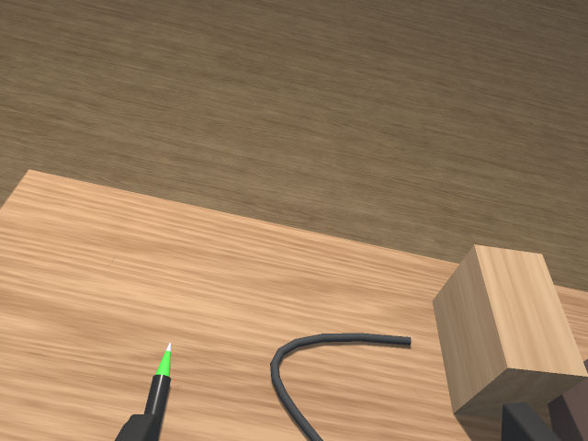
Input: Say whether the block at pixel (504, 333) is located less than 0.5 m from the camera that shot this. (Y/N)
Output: Y
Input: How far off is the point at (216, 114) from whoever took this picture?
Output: approximately 167.4 cm
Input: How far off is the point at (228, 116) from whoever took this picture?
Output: approximately 167.9 cm
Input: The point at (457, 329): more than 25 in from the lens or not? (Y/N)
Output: N
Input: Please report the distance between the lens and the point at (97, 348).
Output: approximately 27.3 cm
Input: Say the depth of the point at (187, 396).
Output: approximately 26.5 cm
